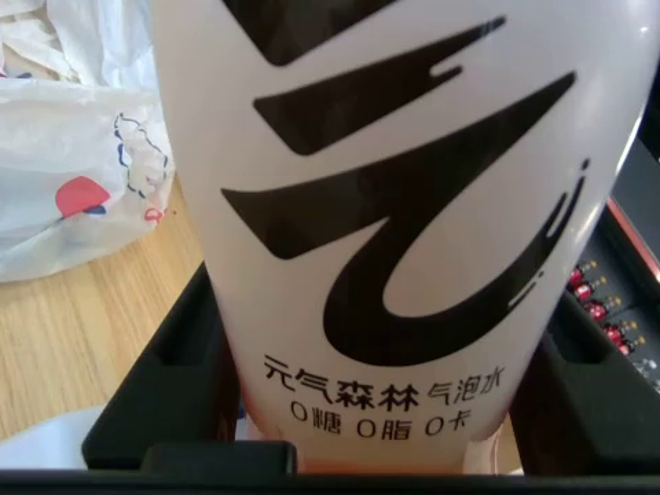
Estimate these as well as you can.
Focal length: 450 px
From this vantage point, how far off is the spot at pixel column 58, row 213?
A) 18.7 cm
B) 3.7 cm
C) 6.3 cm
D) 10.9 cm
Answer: A)
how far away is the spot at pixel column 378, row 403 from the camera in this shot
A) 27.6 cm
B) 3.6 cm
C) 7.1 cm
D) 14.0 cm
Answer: C)
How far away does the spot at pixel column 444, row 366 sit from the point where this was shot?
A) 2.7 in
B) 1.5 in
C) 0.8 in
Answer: A)
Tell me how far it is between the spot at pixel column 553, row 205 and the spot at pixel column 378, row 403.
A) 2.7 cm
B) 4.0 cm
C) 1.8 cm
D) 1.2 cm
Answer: B)
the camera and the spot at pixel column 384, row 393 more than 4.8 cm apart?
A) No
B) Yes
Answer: B)
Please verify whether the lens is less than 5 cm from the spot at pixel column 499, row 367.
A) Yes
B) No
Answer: B)
